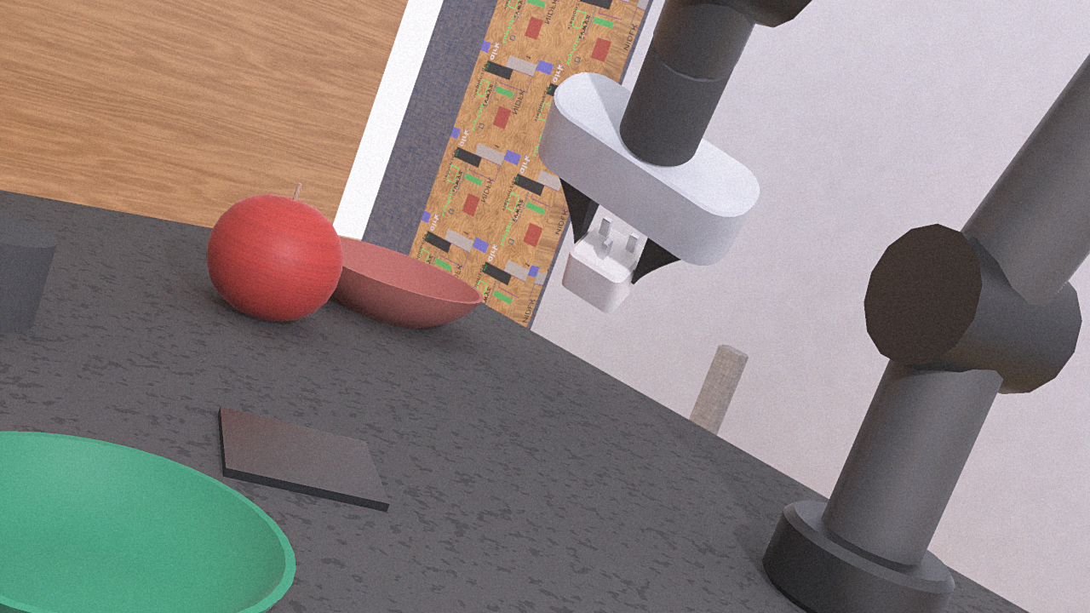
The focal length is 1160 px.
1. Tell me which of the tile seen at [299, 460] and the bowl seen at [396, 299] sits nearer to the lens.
the tile
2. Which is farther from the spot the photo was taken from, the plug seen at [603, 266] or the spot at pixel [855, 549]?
the plug seen at [603, 266]
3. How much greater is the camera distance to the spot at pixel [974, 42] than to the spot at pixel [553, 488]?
293.7 cm
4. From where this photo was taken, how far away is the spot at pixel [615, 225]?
472.5 cm
